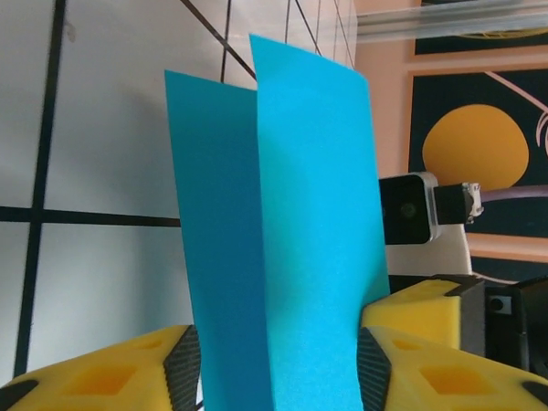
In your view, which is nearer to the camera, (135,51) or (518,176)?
(135,51)

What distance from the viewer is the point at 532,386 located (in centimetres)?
6.2

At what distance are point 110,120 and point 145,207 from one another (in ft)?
0.122

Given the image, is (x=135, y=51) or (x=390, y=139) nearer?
(x=135, y=51)

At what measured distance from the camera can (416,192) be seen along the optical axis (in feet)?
0.688

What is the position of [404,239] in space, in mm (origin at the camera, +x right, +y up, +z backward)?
(76, -20, -212)

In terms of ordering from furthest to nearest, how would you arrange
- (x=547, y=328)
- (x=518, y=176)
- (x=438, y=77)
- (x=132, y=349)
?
1. (x=438, y=77)
2. (x=518, y=176)
3. (x=547, y=328)
4. (x=132, y=349)

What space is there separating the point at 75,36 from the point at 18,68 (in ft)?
0.076

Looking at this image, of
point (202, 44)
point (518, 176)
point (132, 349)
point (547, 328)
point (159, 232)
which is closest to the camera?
point (132, 349)

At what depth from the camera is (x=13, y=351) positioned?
98mm

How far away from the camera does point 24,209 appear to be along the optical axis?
9.8 cm

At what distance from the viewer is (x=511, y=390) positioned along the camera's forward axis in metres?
0.061

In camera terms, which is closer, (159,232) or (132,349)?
(132,349)

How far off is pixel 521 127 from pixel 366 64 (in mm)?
316

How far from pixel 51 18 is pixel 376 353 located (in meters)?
0.123

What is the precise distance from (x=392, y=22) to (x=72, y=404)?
0.817m

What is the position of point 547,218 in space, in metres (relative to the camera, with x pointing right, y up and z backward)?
(0.487, -0.024, -0.637)

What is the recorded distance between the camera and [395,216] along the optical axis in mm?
214

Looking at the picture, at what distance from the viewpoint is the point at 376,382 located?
77 mm

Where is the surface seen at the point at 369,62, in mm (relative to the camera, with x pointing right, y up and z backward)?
(199, 298, -755)

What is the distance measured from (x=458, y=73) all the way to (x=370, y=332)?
76.3 centimetres

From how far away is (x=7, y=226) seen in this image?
0.309 ft

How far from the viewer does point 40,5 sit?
3.92 inches
